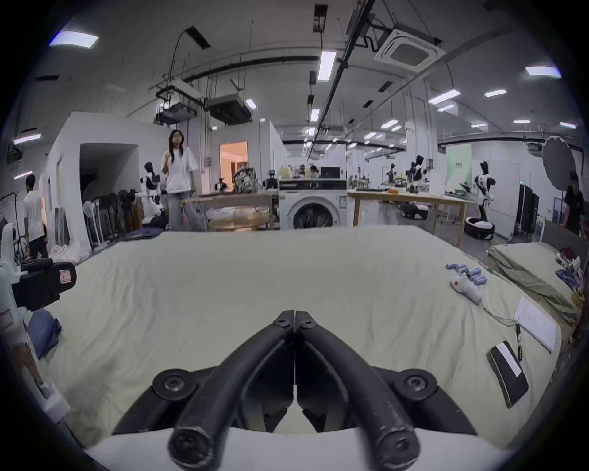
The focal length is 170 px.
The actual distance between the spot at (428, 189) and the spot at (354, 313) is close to 4462 millimetres.
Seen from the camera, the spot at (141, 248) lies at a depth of 702 millimetres.
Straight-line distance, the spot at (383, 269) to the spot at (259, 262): 434 millimetres.
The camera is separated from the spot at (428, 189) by 3311 millimetres.
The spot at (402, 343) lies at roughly 258 millimetres from the camera.
